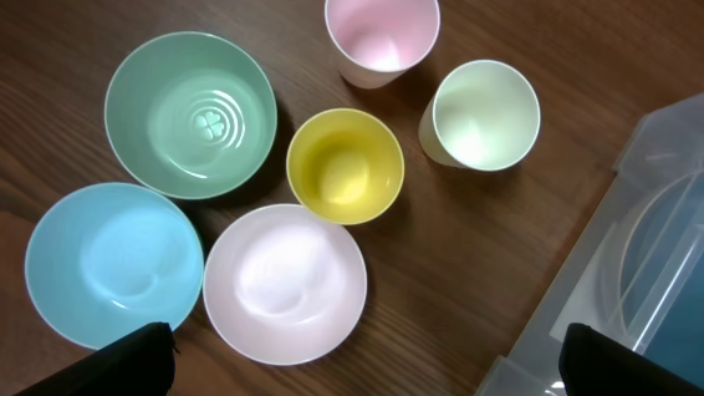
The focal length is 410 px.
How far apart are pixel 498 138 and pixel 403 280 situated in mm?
145

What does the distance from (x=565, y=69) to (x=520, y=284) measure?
204 mm

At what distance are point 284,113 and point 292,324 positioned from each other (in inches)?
7.02

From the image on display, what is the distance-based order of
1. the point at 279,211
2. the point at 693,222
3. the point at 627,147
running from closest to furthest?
the point at 693,222 → the point at 279,211 → the point at 627,147

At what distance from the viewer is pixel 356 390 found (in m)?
0.350

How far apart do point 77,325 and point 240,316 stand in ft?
0.386

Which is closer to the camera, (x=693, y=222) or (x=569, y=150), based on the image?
(x=693, y=222)

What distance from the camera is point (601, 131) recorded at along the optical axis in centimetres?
36.9

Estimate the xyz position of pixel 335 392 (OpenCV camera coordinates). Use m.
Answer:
(-0.014, 0.169, 0.348)

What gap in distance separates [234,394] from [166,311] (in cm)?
9.0

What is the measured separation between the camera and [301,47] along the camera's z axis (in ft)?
1.144

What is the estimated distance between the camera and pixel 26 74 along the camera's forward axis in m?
0.336

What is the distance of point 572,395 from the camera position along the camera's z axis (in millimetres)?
87

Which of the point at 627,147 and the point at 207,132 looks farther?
the point at 627,147

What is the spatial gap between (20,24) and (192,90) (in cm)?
14.4

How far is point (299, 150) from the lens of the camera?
0.289m

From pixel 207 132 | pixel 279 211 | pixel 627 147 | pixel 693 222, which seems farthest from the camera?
pixel 627 147

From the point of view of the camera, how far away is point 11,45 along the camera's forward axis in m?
0.335

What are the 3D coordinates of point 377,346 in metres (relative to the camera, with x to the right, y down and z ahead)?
(0.023, 0.130, 0.352)

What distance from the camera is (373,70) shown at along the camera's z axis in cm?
26.8

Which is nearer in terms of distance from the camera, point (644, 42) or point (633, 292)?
point (633, 292)

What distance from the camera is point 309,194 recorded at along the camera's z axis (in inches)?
12.12

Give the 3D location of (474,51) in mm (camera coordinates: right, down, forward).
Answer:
(111, -132, 360)
